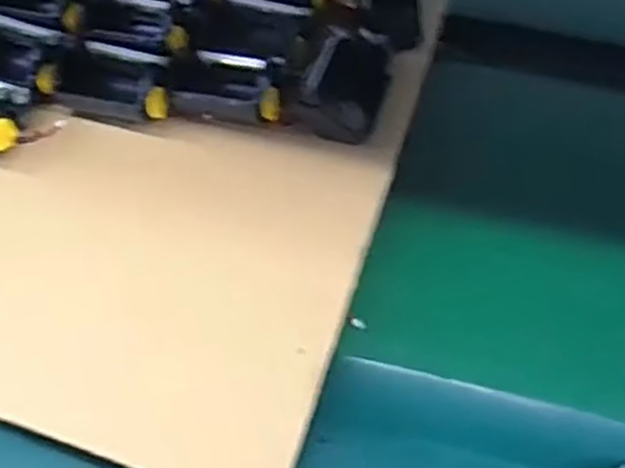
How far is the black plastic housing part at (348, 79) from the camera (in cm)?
49.3
